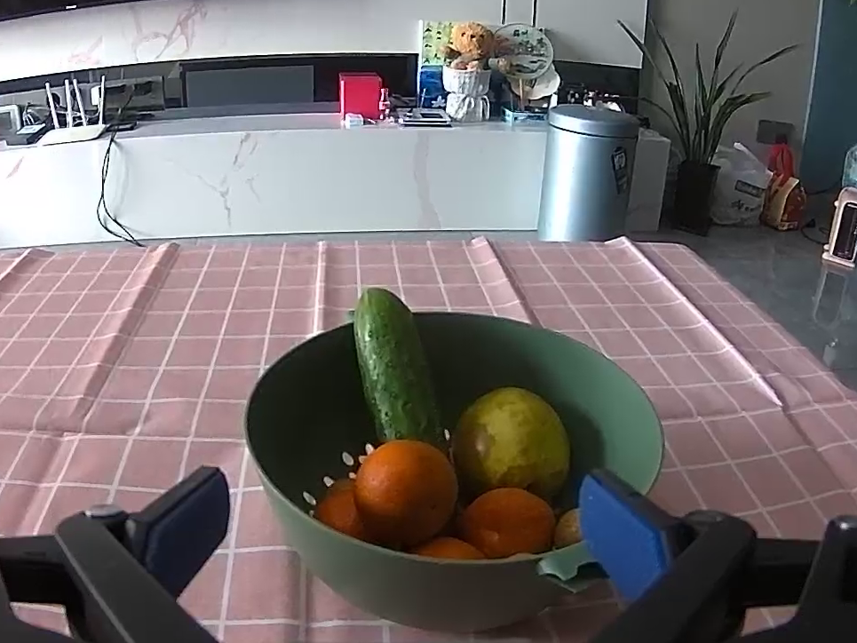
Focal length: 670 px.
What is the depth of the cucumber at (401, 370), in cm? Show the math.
Real size ≈ 3.5 cm
Opposite edges: (362, 380), (428, 365)
Size in pixels = √((428 - 362)² + (380 - 365)²) = 68 px
Distance = focal length · real size / size in pixels = 670 · 3.5 / 68 = 34.5 cm
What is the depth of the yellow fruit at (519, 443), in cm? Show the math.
Real size ≈ 6.1 cm
Opposite edges: (452, 439), (569, 446)
Size in pixels = √((569 - 452)² + (446 - 439)²) = 117 px
Distance = focal length · real size / size in pixels = 670 · 6.1 / 117 = 34.9 cm
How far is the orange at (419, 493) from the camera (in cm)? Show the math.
Real size ≈ 4.4 cm
Opposite edges: (354, 493), (456, 493)
Size in pixels = 456 - 354 = 102 px
Distance = focal length · real size / size in pixels = 670 · 4.4 / 102 = 28.9 cm
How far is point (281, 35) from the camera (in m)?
1.84
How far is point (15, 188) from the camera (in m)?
1.67
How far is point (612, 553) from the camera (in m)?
0.11
